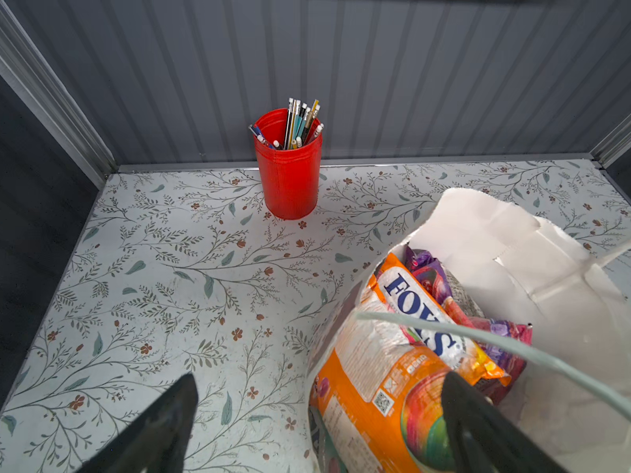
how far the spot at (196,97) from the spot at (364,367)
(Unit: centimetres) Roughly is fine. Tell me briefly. The spot at (196,97) and the spot at (364,367) sit about 52 cm from each other.
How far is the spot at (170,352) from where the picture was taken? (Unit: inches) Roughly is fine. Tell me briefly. The camera is separated from the spot at (170,352) by 15 in.
